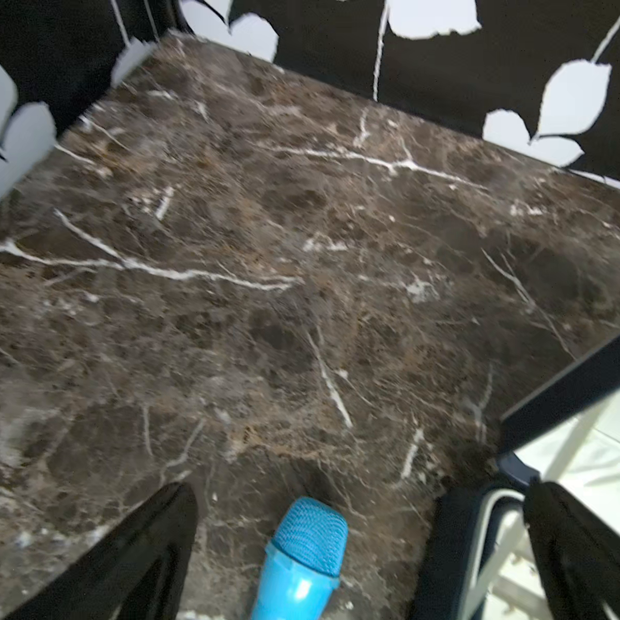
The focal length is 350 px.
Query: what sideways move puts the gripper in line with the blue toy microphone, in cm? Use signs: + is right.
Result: -3.3
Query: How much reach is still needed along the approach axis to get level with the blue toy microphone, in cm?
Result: 5.9
